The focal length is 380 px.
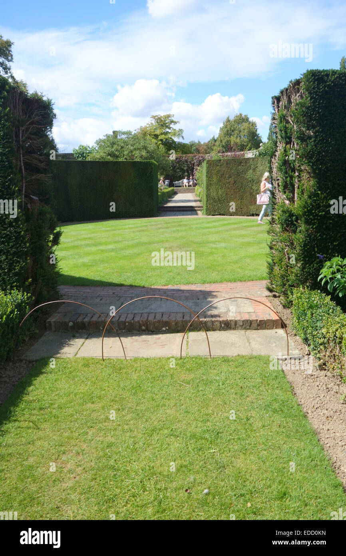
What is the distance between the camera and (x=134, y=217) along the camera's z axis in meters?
22.1

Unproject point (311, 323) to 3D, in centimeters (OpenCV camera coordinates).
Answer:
(180, 59, 495)

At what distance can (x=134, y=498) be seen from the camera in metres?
2.88

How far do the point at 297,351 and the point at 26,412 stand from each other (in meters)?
3.48

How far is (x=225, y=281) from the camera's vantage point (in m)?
8.29

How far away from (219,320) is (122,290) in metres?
2.70

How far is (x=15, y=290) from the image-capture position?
5.63m

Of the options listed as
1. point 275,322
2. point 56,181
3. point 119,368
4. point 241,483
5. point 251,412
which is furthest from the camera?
point 56,181

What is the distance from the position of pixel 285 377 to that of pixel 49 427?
8.81 feet

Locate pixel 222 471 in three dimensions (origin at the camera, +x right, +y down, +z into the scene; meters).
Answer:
(0.40, 1.58, 3.11)

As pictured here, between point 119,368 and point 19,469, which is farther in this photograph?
point 119,368

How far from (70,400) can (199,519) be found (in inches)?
80.2

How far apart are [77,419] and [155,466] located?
1.08 metres

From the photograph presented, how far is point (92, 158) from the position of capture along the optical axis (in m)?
28.2

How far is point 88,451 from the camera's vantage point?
3.39m

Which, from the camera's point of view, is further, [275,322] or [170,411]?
[275,322]

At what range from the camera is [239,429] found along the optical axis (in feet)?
11.9

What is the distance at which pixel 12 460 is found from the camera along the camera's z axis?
3326 mm

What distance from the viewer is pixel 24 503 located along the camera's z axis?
9.45ft

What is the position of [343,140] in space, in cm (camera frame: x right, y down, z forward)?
(250, -202, 558)

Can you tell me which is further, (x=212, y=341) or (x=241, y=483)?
(x=212, y=341)

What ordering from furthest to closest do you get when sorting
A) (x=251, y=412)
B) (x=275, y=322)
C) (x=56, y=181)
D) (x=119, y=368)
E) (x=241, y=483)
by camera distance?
(x=56, y=181) > (x=275, y=322) > (x=119, y=368) > (x=251, y=412) > (x=241, y=483)

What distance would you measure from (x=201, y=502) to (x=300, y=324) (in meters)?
3.09
